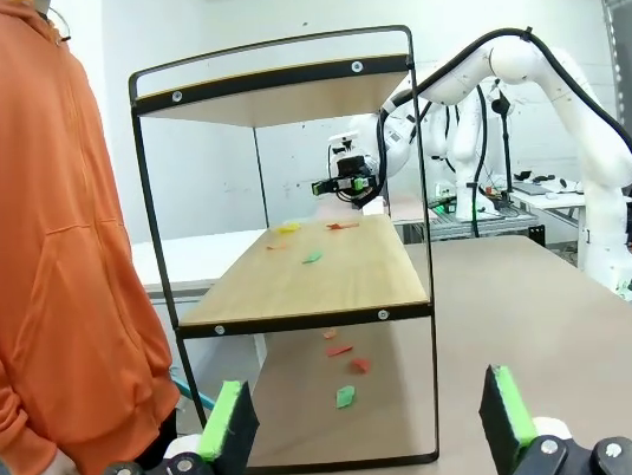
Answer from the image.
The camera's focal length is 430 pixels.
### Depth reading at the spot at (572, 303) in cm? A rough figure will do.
61 cm

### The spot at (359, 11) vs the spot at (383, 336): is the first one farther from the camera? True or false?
true

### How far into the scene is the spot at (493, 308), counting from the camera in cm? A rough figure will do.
65 cm

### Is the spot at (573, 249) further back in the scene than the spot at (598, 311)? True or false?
true

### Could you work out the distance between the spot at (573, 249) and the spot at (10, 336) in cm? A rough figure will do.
396 cm

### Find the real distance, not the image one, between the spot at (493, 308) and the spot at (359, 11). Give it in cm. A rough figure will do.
329 cm

